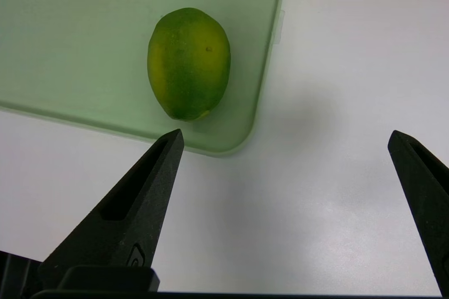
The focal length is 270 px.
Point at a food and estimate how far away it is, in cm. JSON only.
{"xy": [188, 62], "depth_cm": 18.4}
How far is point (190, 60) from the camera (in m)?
0.184
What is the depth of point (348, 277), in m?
0.240
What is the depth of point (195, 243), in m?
0.253
